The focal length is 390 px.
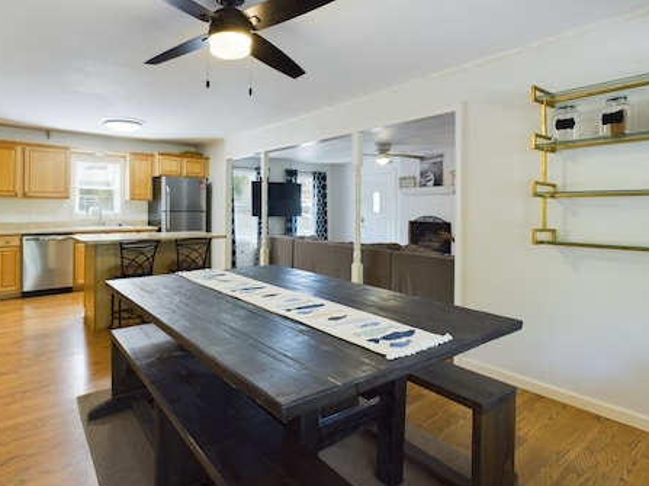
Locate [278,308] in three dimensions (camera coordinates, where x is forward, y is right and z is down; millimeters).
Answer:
(1772, -226, 296)

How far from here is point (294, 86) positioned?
11.5ft

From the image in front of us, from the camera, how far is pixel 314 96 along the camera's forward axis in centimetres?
384

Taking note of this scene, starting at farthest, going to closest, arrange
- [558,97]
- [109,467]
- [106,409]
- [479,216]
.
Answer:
[479,216] → [558,97] → [106,409] → [109,467]

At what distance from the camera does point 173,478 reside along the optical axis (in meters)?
1.60

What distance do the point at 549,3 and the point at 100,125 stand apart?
4.92m

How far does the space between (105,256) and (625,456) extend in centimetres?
414

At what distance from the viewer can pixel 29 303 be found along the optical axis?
4491 millimetres

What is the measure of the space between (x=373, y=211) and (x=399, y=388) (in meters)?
6.02

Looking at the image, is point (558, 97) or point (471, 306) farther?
point (471, 306)

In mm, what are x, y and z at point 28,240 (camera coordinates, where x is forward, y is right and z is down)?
(4683, -3910, -40)

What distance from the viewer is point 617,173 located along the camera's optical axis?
2480mm

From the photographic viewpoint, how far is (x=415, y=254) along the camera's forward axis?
145 inches

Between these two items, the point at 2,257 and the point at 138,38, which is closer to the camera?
the point at 138,38

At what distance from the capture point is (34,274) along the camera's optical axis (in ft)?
15.6

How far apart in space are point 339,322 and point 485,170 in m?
2.00

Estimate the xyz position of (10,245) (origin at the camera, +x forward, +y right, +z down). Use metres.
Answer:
(4.62, -4.10, 0.04)

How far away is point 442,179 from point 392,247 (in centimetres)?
289

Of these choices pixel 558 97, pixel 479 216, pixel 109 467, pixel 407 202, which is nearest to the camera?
pixel 109 467

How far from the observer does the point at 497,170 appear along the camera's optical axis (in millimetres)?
2948

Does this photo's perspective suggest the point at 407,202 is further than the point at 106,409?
Yes

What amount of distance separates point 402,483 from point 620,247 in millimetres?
1792

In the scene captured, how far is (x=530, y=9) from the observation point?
7.50ft
